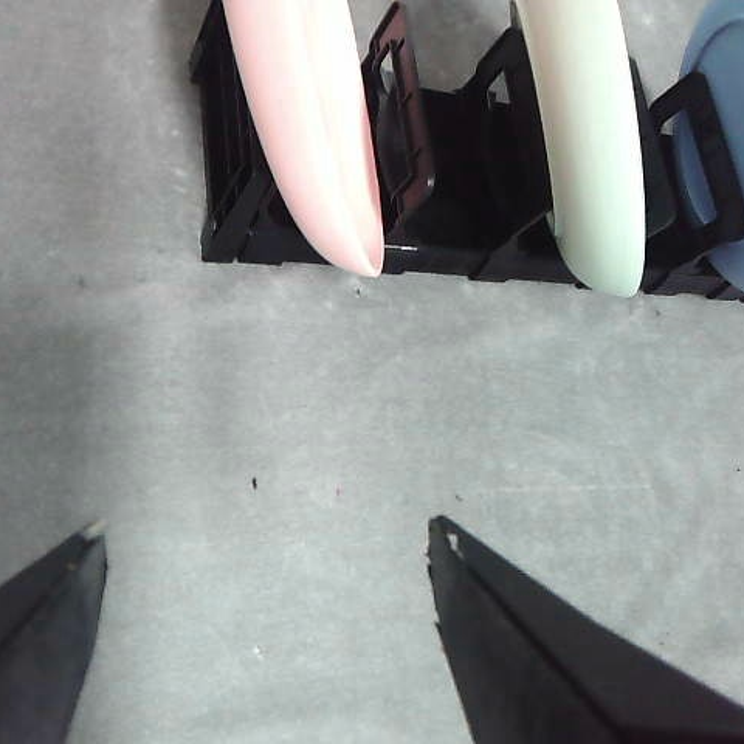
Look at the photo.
> Along the approach axis only, how far from the fingertips to the black rack at pixel column 459, row 154 in centimeters? No need to be exact. Write numbers in words.
Thirty-three centimetres
> Which one, up or down in the camera frame, makes the tool point straight at the black rack at pixel column 459, row 154?
Up
> In end-effector terms, how much left/right and up/down until the tool tip points at the blue plate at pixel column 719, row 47 in centimeters? No need to be exact. Write numbers in words.
Twenty-five centimetres right and ten centimetres up
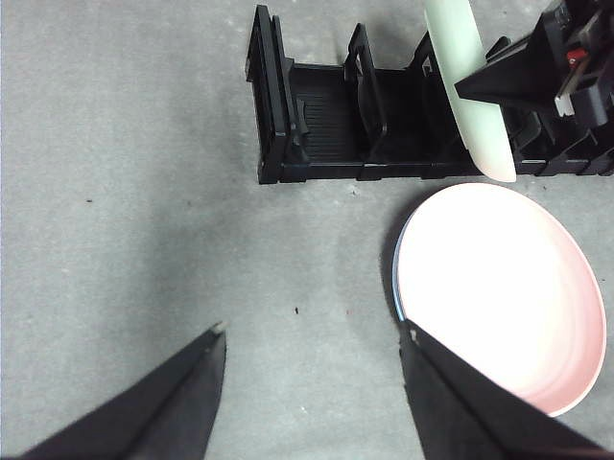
> Along the approach axis only, how far from the fingertips to the black rack at pixel column 352, row 120 in centimeters? No need to be exact. Write numbers in words.
Thirty-three centimetres
> Which one, up or down in the camera frame, makes the tool point straight at the black rack at pixel column 352, row 120?
Up
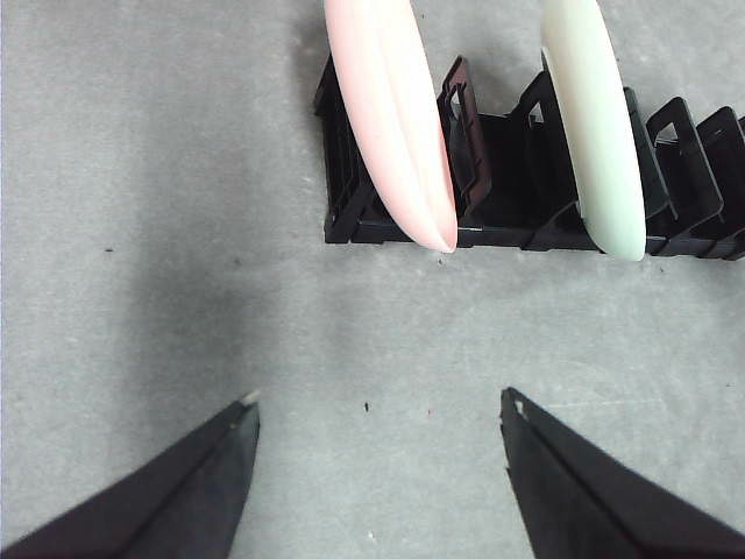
> Along the approach axis only, how far from the fingertips to the black rack at pixel column 510, row 163 in centimeters? No need to be exact. Write numbers in words.
Thirty-three centimetres
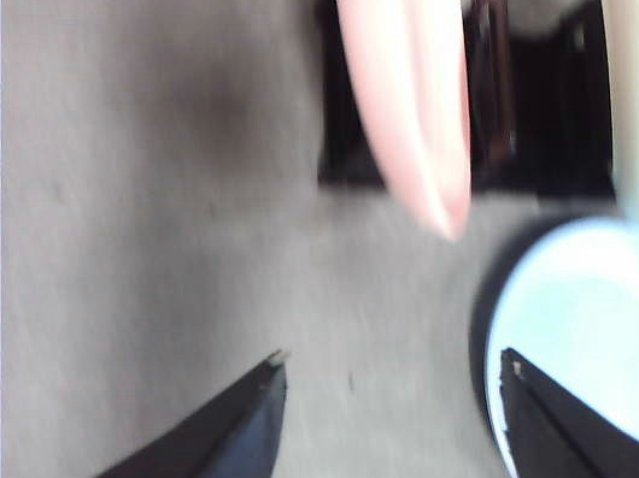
> Along the approach axis only, how far from the fingertips to the blue plate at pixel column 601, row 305 in centimeters? No need to be exact. Write numbers in words.
Twenty-five centimetres
